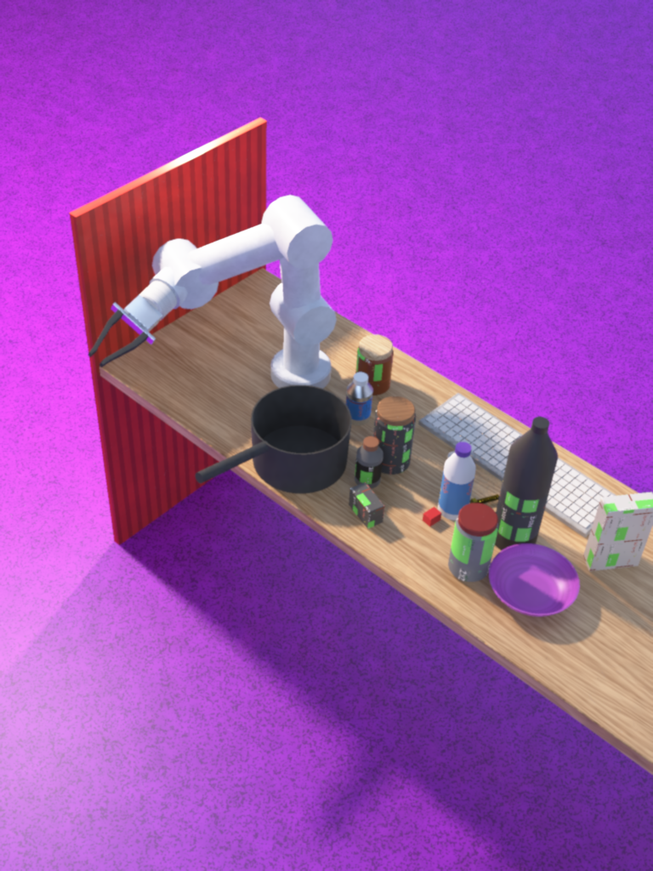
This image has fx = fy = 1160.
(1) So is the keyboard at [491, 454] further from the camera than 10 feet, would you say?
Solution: No
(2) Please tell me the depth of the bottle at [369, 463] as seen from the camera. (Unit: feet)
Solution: Its depth is about 7.4 feet.
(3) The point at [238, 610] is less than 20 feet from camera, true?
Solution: Yes
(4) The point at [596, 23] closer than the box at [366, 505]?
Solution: No
